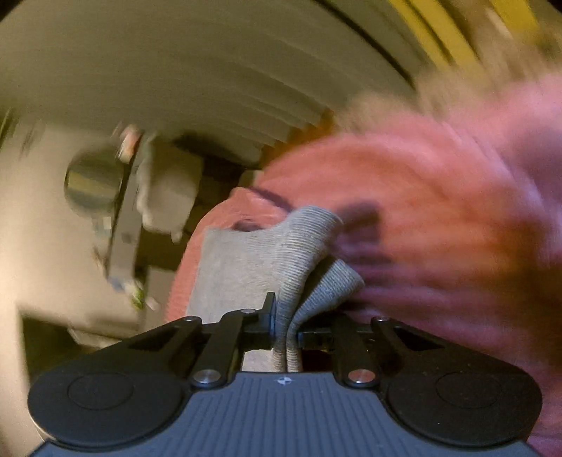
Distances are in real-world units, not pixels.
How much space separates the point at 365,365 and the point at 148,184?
1.243m

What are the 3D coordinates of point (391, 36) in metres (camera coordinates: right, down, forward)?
(0.284, -0.544, 0.506)

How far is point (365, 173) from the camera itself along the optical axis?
0.154 m

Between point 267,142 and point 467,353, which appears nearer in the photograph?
point 467,353

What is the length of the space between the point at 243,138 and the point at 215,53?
0.620 meters

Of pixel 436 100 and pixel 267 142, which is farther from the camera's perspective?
pixel 267 142

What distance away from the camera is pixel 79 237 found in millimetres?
1370

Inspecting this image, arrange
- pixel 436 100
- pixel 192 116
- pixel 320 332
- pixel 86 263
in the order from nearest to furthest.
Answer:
pixel 320 332
pixel 436 100
pixel 192 116
pixel 86 263

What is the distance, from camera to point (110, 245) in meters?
1.242

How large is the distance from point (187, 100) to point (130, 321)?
57.45 inches

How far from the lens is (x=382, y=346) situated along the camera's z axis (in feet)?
0.238

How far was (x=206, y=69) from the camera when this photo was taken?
0.785m

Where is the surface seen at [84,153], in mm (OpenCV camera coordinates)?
(-1410, -601, 1368)

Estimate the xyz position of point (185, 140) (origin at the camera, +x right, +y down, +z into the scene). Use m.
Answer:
(-0.599, -0.591, 1.409)

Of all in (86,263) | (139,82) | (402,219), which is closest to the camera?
(402,219)

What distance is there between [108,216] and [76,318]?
761 mm

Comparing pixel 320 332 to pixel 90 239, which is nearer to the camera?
pixel 320 332

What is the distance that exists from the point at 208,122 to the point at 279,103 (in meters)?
0.422

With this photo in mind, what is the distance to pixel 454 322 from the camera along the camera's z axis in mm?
89

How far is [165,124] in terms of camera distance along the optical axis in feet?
4.074

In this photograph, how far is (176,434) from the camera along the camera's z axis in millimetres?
37

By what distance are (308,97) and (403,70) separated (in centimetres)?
38.4

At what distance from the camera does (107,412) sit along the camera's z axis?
1.43 inches
